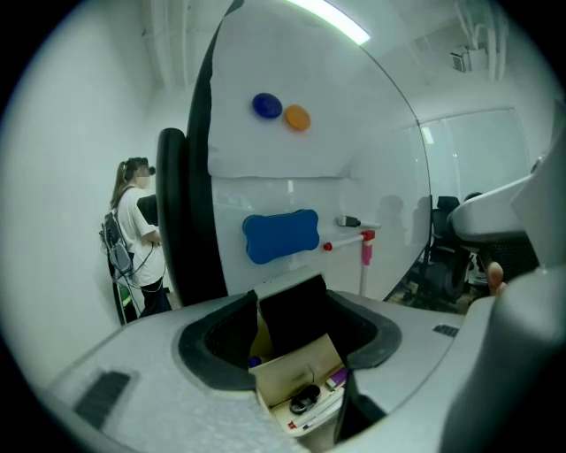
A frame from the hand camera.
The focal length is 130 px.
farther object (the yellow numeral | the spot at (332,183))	No yellow numeral in this image
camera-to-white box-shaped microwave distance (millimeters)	No white box-shaped microwave visible
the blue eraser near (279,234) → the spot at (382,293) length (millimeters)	326
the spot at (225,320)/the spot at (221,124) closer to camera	spot at (225,320)
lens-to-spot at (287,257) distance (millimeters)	129
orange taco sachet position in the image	Not in this picture
